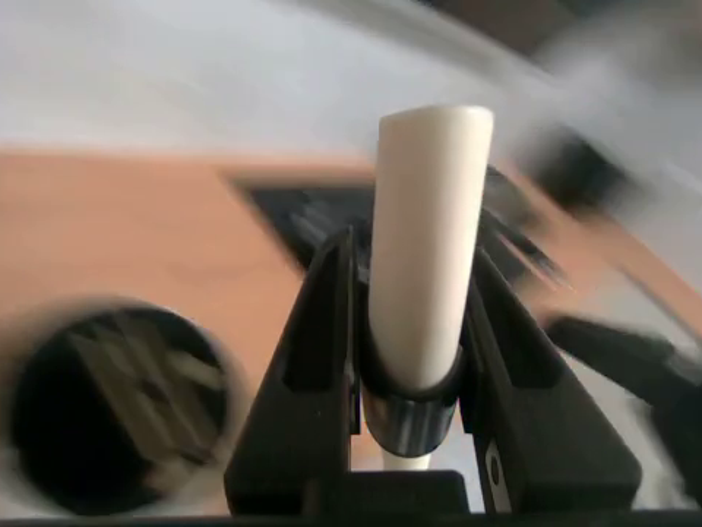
1. Estimate the camera's range to the point at [572, 111].
A: 132 centimetres B: 61 centimetres
A
2. Please compute the straight-line distance between the point at [204, 360] and the point at [332, 185].
A: 35 centimetres B: 16 centimetres C: 157 centimetres D: 74 centimetres
D
3. camera distance: the point at [104, 385] less than the point at [680, 232]?
A: Yes B: No
A
4. The point at [204, 366] or the point at [332, 185]: which one is farther away from the camera?
A: the point at [204, 366] B: the point at [332, 185]
B
5. Where along the depth axis is the point at [231, 259], counting from the camera?
A: 41 centimetres B: 69 centimetres
B
